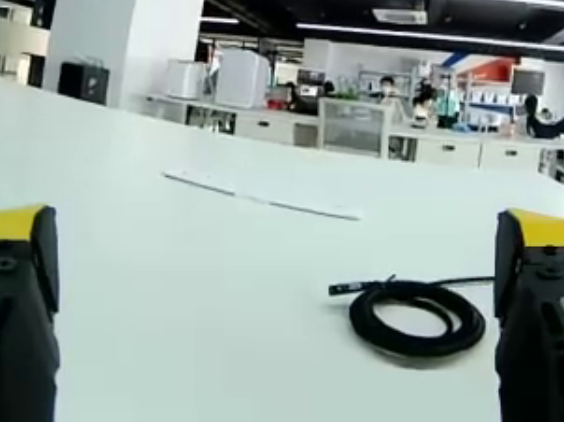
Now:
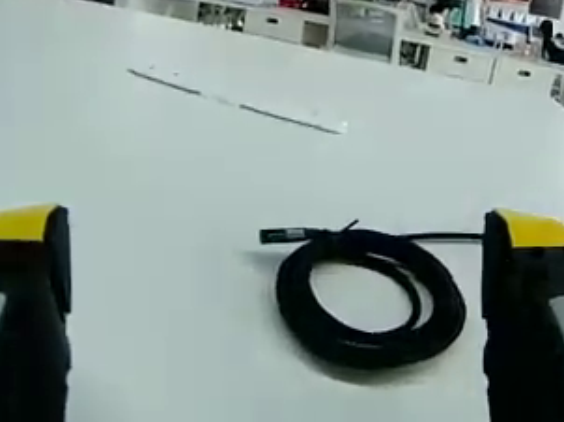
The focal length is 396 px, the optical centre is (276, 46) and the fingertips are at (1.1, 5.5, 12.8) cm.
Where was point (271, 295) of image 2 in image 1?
[347, 328]
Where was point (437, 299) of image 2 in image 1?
[464, 321]
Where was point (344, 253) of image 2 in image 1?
[392, 296]
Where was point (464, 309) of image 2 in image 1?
[483, 321]
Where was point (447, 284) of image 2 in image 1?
[471, 311]
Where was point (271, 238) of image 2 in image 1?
[338, 290]
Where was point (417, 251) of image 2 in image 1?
[446, 291]
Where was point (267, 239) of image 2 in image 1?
[335, 292]
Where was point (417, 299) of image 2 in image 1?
[450, 322]
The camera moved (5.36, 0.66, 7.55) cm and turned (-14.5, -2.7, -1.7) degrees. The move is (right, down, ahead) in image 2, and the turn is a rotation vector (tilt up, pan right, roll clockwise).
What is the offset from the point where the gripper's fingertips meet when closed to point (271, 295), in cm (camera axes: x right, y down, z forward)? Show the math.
Match in image 1: (347, 328)
Lens distortion: too large to triangulate
Depth by eye ≈ 16.0 cm
Right of the camera ≈ -0.2 cm
Down from the camera ≈ 11.8 cm
From the fingertips = (right, down, depth) - fingertips = (-0.2, 11.8, 16.0) - (1.1, 5.5, 12.8) = (-1.3, 6.3, 3.2) cm
Between the fingers? no
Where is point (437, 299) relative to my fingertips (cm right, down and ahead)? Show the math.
Match in image 1: (464, 321)
Lens distortion: too large to triangulate
Depth by eye ≈ 15.1 cm
Right of the camera ≈ 7.8 cm
Down from the camera ≈ 12.3 cm
From the fingertips = (right, down, depth) - fingertips = (7.8, 12.3, 15.1) - (1.1, 5.5, 12.8) = (6.7, 6.8, 2.3) cm
Between the fingers? no
